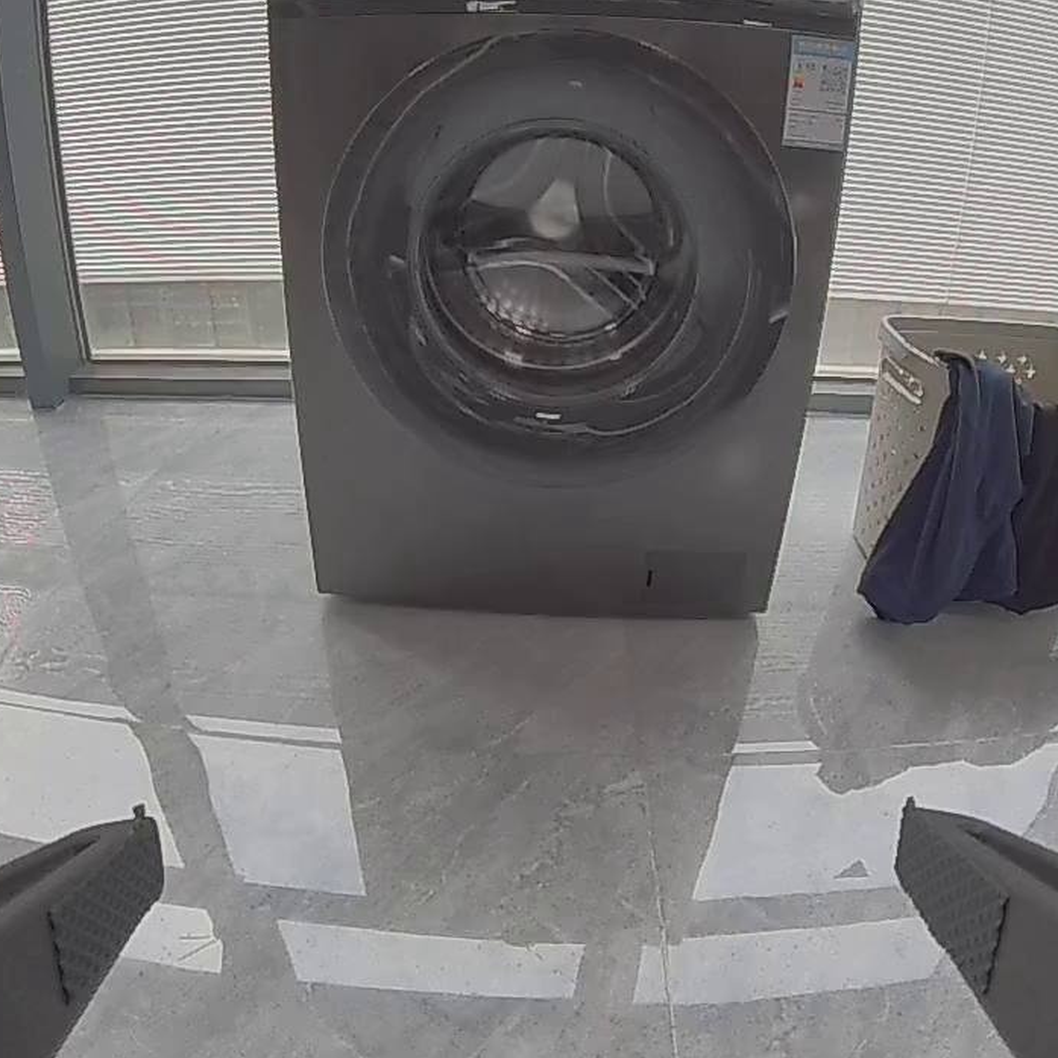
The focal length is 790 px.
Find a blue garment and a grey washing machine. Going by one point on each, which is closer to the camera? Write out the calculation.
Blue garment: pixel (954, 541), depth ≈ 86.6 cm
Grey washing machine: pixel (559, 128), depth ≈ 75.1 cm
Compare the depths: 75.1 < 86.6
Closer: grey washing machine
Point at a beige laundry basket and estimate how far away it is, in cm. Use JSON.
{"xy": [1054, 362], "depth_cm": 110.1}
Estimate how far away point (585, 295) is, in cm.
82.6
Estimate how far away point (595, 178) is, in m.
0.773
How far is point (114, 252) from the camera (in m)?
1.609
